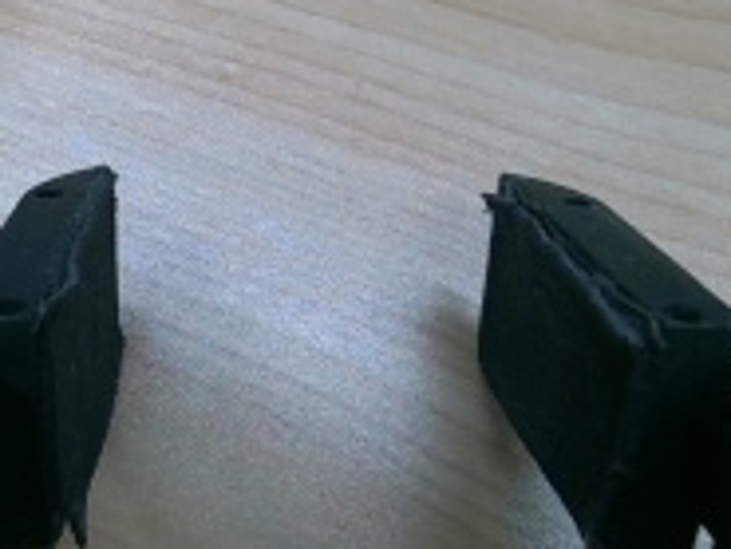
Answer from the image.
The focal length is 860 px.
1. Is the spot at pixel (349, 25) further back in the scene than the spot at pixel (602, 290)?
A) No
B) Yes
B
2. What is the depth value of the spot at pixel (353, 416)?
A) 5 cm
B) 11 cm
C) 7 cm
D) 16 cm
B
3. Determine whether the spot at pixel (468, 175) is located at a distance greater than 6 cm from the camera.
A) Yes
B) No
A
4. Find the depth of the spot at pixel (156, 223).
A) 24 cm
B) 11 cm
B
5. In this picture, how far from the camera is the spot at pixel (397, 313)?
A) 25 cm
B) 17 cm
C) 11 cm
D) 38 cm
C
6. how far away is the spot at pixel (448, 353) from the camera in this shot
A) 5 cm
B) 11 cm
B
